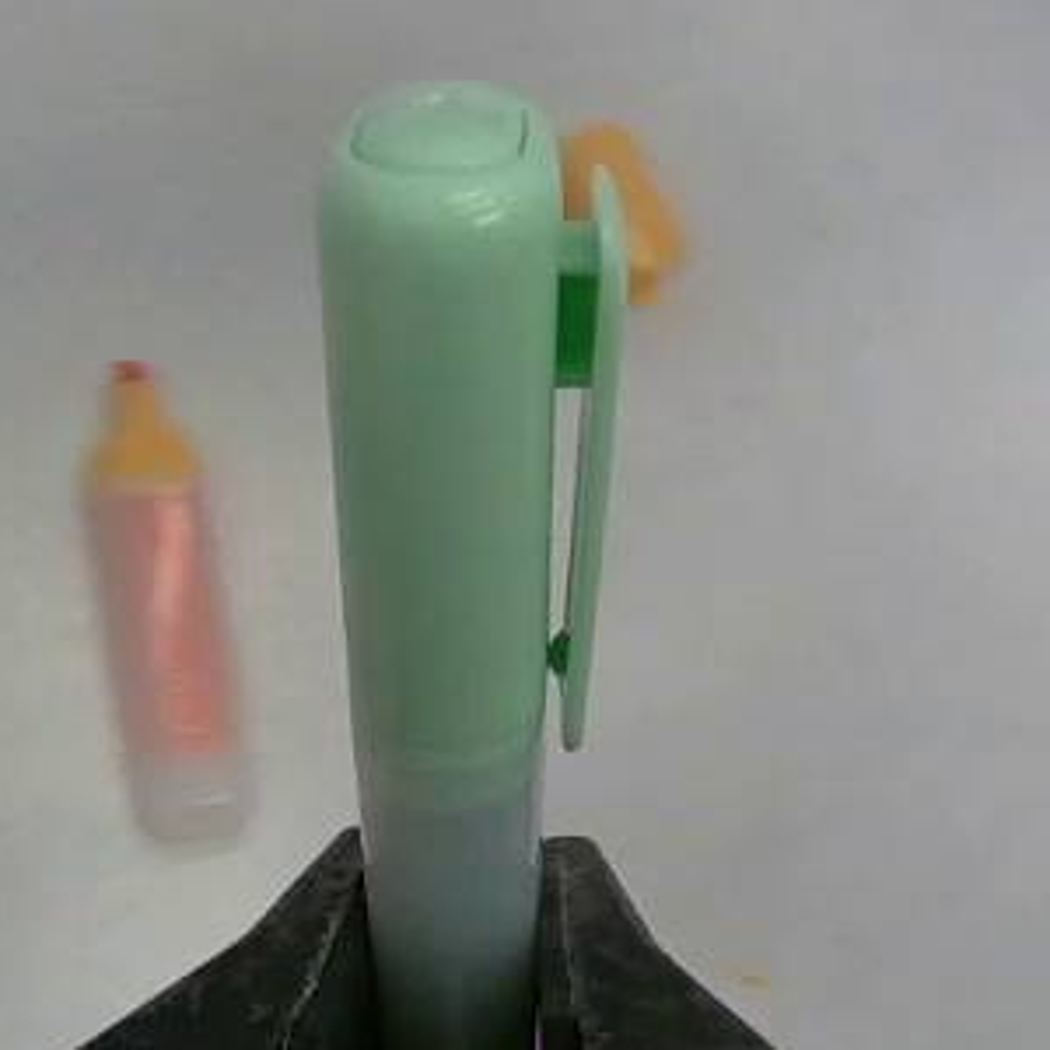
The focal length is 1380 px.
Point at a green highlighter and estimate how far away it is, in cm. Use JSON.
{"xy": [470, 302], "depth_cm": 8.0}
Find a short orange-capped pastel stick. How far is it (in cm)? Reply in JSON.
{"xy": [659, 208], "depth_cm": 35.7}
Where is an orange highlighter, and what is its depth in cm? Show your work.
Position in the image: (162, 600)
Opposite edges: (123, 362), (197, 839)
Apparent size = √((197 − 123)² + (839 − 362)²) = 483 px
Physical size ≈ 10.6 cm
Depth = focal length × physical size ÷ apparent size = 1380 × 10.6 ÷ 483 = 30.3 cm
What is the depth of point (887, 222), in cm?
41.6
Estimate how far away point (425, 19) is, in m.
0.35
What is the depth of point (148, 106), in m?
0.32
